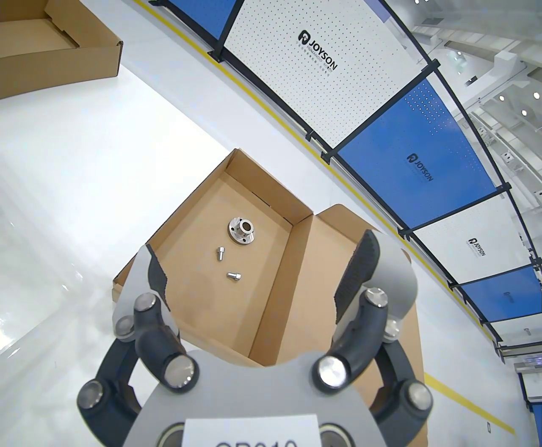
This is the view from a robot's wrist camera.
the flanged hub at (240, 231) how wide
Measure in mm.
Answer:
45 mm.
